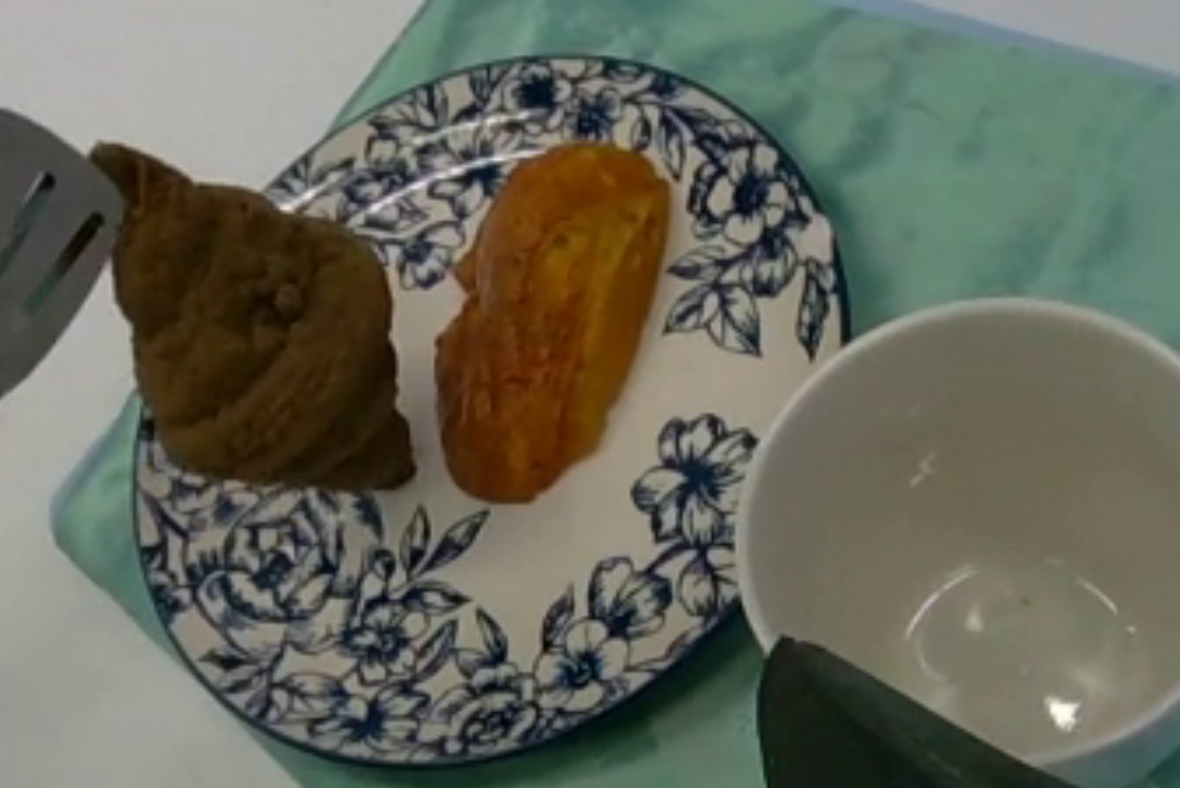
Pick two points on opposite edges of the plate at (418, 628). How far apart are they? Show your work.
Physical size ≈ 20.9 cm
Edges: (313, 750), (675, 77)
Apparent size = sqrt((675 - 313)^2 + (750 - 77)^2) = 764 px
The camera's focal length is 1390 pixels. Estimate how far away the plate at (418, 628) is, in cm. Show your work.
Distance from the camera = focal length * physical size / apparent size = 1390 * 20.9 / 764 = 38.0 cm
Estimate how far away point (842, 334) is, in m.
0.33
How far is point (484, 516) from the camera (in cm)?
37.9
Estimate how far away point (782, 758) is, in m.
0.14
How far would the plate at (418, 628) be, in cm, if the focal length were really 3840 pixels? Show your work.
Distance from the camera = focal length * physical size / apparent size = 3840 * 20.9 / 764 = 105.0 cm
